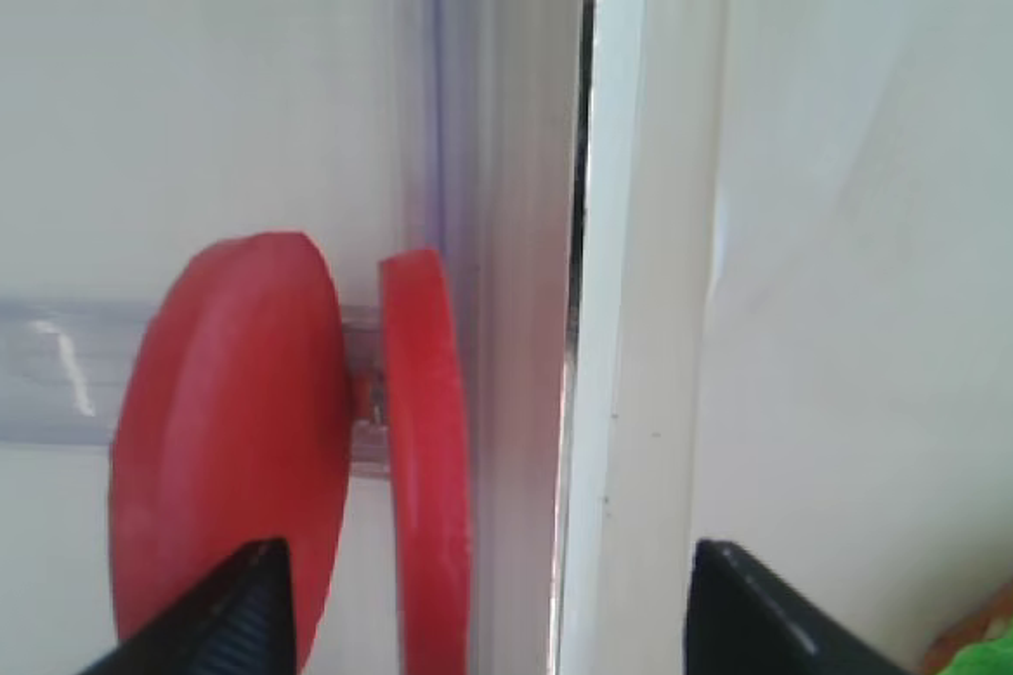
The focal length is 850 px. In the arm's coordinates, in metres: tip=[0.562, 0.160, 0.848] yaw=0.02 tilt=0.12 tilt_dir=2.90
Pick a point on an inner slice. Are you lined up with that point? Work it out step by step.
Inner slice: pixel (425, 507)
Going straight down, the gripper lands at: (490, 575)
Error right in the image ≈ -0.007 m
Error up in the image ≈ 0.019 m
Image right, in the arm's axes = (cos(yaw), sin(yaw)) = (cos(0.02), sin(0.02)) = (1.000, 0.020)
Image up, in the arm's axes = (-sin(yaw), cos(yaw)) = (-0.020, 1.000)
Move = error right × image right + error up × image up = -0.007 × (1.000, 0.020) + 0.019 × (-0.020, 1.000) = (-0.007, 0.019) m
Goal = tip + move = (0.562, 0.160) + (-0.007, 0.019) = (0.555, 0.179) m
Distance to move = √((-0.007)² + 0.019²) = 0.02025 m
Lined up (within 0.02 m)? 0.02025 ≥ 0.02, so no
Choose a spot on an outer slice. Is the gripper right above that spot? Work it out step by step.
Outer slice: pixel (224, 455)
Going straight down, the gripper lands at: (490, 575)
Error right in the image ≈ -0.036 m
Error up in the image ≈ 0.020 m
Image right, in the arm's axes = (cos(yaw), sin(yaw)) = (cos(0.02), sin(0.02)) = (1.000, 0.020)
Image up, in the arm's axes = (-sin(yaw), cos(yaw)) = (-0.020, 1.000)
Move = error right × image right + error up × image up = -0.036 × (1.000, 0.020) + 0.020 × (-0.020, 1.000) = (-0.036, 0.019) m
Goal = tip + move = (0.562, 0.160) + (-0.036, 0.019) = (0.526, 0.179) m
Distance to move = √((-0.036)² + 0.019²) = 0.041 m
Lined up (within 0.02 m)? 0.041 ≥ 0.02, so no
